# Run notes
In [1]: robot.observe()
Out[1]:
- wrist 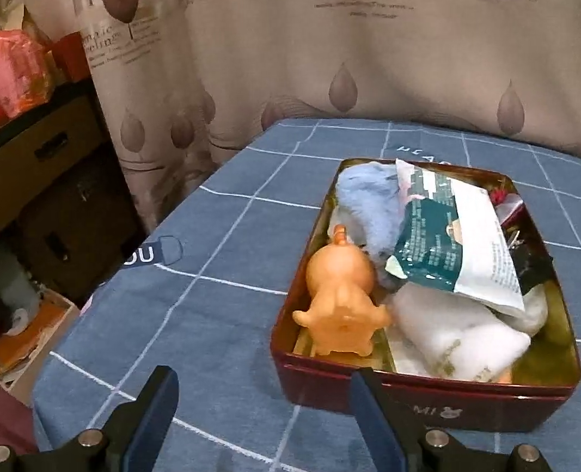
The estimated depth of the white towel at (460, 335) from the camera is 154 millimetres.
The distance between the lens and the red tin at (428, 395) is 139 millimetres.
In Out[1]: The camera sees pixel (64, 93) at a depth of 582 millimetres.
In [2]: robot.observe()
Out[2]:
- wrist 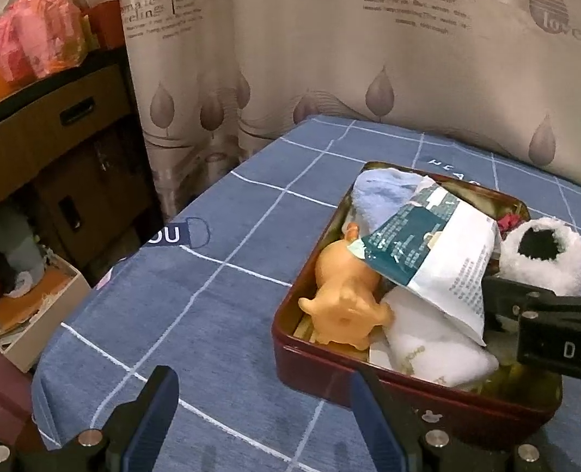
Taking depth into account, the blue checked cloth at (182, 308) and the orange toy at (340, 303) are 127 millimetres apart.
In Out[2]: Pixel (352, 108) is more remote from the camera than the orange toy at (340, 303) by 381 millimetres.
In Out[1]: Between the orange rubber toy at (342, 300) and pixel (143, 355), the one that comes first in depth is the orange rubber toy at (342, 300).
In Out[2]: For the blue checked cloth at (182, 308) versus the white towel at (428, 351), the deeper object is the blue checked cloth.
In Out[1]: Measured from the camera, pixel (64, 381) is 201 millimetres away.
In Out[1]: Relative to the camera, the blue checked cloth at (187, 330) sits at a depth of 237 millimetres.
